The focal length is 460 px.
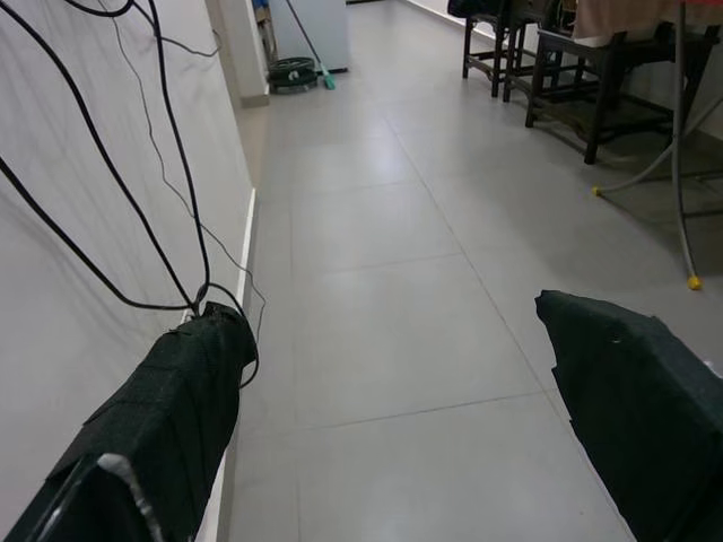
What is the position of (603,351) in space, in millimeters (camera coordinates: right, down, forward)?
(43, 14, 84)

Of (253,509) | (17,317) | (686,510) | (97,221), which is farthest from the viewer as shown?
(253,509)

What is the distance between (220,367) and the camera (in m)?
0.089

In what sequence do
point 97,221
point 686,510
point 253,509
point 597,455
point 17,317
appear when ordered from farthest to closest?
point 253,509
point 97,221
point 17,317
point 597,455
point 686,510

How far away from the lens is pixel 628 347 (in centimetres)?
7.8

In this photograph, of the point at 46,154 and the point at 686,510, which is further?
the point at 46,154

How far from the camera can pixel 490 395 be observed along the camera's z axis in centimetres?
101.1

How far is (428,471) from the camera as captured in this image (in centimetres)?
89.7

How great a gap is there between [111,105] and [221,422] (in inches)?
25.87

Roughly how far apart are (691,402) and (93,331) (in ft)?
1.824

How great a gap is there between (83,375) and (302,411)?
59.5 cm

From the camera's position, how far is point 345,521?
0.843 meters

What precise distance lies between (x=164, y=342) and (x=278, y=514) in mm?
896

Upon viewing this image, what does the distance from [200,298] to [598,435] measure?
0.648m

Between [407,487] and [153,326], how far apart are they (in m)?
0.548

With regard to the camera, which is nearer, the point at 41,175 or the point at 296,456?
the point at 41,175

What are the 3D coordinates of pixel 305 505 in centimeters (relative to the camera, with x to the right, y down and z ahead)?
(-11.0, 43.5, 86.8)

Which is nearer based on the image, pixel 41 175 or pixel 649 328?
pixel 649 328

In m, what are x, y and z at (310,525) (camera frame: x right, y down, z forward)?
(-0.098, 0.459, 0.843)

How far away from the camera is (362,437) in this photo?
0.960 meters

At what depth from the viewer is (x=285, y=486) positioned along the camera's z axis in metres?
0.897

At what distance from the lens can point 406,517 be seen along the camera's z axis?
84.0 centimetres

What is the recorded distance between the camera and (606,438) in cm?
8.2
